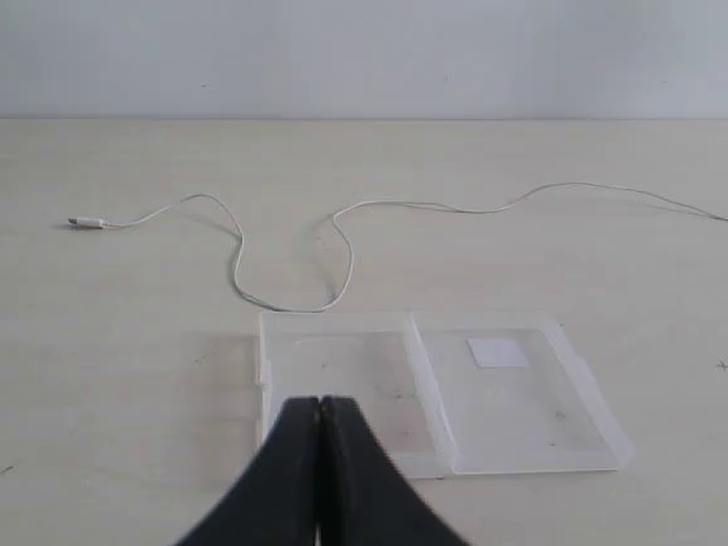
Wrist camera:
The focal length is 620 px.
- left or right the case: right
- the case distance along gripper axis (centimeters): 22
